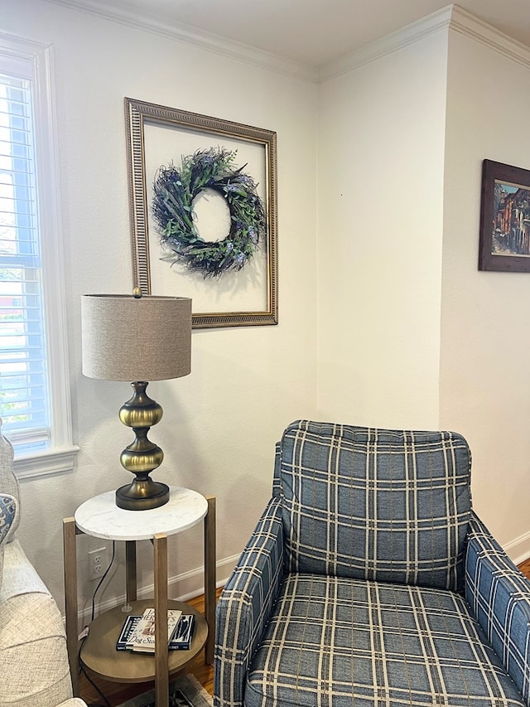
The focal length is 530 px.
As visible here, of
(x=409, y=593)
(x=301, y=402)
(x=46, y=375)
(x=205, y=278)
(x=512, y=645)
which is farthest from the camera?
(x=301, y=402)

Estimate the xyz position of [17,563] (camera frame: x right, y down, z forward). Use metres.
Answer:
(-0.69, 0.59, 1.48)

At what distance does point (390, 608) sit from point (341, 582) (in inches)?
7.4

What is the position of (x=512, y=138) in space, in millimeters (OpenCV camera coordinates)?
(1137, -986, 2436)

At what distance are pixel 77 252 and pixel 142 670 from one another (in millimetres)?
1477

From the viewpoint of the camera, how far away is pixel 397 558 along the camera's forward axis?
5.55ft

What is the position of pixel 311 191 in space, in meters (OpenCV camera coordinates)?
(0.24, -0.84, 2.74)

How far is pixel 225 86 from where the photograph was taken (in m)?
2.37

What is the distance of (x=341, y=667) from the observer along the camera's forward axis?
1309mm

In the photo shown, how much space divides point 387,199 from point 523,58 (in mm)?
902

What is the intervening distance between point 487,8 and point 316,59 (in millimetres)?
779

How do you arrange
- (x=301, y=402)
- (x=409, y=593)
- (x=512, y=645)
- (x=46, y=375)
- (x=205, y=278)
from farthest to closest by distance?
(x=301, y=402) > (x=205, y=278) > (x=46, y=375) > (x=409, y=593) > (x=512, y=645)

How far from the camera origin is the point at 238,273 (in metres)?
2.49

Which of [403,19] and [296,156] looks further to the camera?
[296,156]

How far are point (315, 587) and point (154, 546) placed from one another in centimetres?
52

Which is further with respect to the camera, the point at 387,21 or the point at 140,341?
the point at 387,21

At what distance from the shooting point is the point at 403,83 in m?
2.30

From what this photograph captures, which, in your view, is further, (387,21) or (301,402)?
(301,402)

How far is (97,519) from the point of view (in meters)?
1.73

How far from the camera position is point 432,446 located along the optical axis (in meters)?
1.80

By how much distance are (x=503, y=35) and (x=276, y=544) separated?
90.4 inches

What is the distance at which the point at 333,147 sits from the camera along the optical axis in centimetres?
265

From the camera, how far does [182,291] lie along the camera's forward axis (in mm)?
2316
